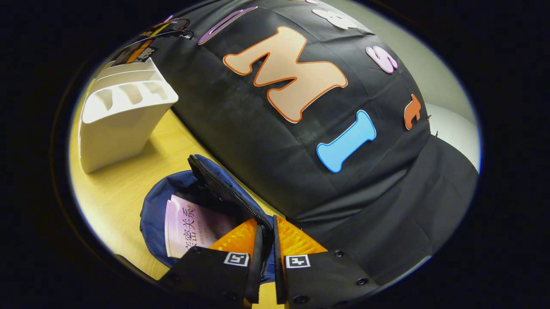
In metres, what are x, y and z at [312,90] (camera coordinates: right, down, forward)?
(0.123, -0.257, 0.395)

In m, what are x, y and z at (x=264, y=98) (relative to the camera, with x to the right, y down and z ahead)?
(-0.038, -0.226, 0.413)

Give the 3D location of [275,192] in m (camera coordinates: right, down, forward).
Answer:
(-0.002, 0.165, 0.565)

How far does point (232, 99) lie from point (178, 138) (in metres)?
0.259

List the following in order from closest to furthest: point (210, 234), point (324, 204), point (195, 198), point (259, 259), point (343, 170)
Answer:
point (259, 259) → point (210, 234) → point (195, 198) → point (343, 170) → point (324, 204)

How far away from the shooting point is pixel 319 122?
0.446 meters

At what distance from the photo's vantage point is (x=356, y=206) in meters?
0.605

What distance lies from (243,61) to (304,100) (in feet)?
0.856

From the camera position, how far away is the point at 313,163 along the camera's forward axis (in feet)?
1.661

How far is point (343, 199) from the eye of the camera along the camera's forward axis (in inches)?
22.92

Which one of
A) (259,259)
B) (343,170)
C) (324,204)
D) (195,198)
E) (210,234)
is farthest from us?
(324,204)

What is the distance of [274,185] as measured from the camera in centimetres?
55.0

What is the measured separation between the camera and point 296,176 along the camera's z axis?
0.529 metres

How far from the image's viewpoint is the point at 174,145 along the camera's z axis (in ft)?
1.232

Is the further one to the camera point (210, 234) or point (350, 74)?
point (350, 74)

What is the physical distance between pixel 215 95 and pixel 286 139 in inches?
12.57

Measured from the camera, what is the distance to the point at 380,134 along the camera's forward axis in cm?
47.9

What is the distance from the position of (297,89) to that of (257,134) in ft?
0.742

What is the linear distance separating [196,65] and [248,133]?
16.16 inches

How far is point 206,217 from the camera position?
0.237 m

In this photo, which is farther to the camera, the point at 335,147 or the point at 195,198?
the point at 335,147

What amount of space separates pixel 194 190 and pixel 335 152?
489 mm

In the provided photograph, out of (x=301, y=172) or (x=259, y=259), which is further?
(x=301, y=172)
